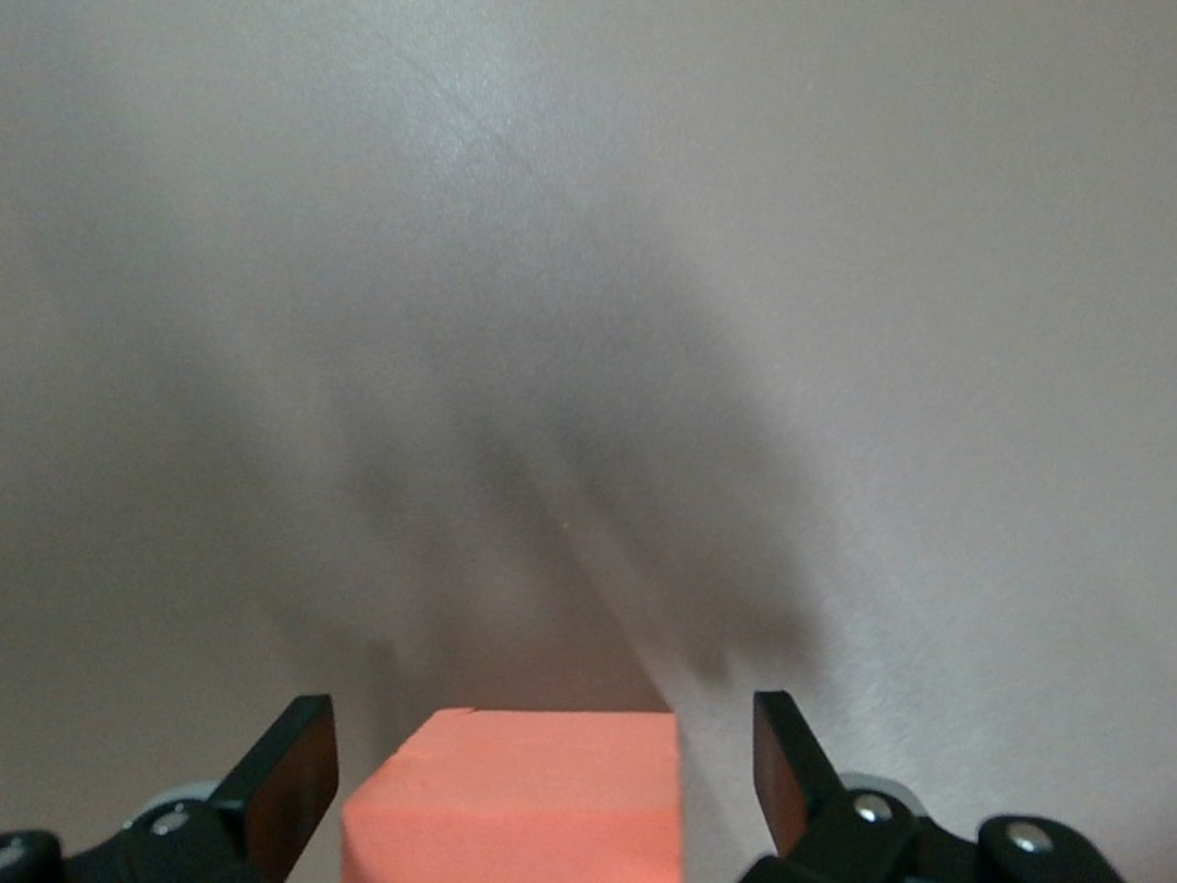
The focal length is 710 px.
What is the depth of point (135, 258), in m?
0.208
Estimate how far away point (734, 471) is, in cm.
18.2
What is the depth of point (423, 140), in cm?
20.0
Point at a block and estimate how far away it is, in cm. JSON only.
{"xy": [491, 795], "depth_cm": 13.5}
